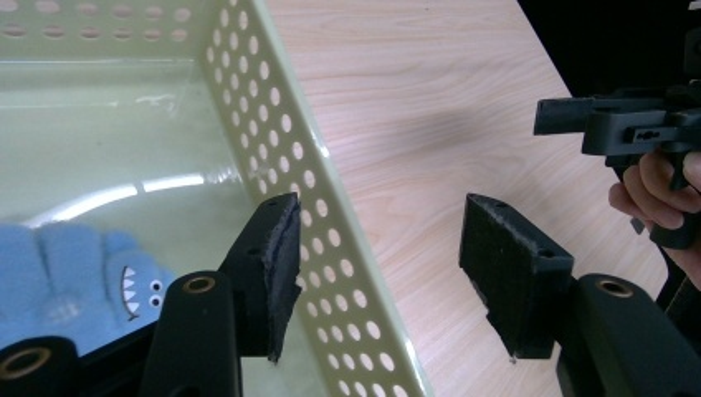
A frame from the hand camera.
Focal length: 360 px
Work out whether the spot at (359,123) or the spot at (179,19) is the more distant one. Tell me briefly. That would be the spot at (359,123).
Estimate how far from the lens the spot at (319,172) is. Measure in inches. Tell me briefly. It's roughly 6.5 inches from the lens.
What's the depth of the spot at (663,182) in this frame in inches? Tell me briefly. It's 9.1 inches away.
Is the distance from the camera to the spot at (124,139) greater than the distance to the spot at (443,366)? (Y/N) N
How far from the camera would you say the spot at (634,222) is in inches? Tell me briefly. 19.5 inches from the camera.
